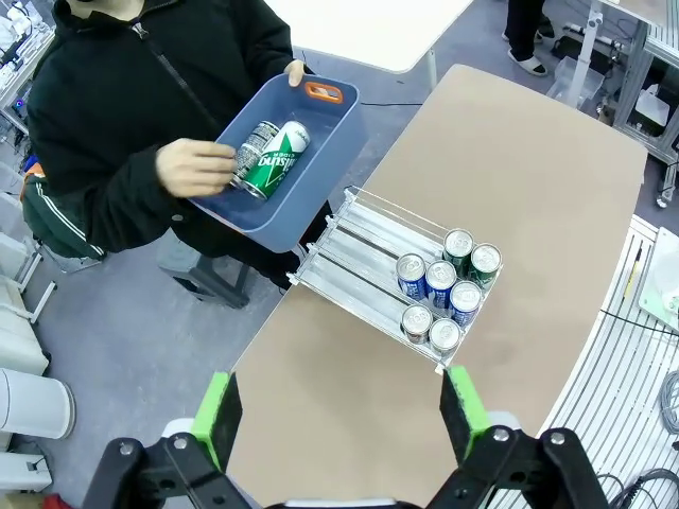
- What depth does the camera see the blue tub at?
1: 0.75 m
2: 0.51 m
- 2
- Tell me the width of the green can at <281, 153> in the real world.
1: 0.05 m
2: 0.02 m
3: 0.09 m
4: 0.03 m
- 1
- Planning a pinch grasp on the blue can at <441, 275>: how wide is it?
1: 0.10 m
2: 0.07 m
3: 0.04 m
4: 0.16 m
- 3
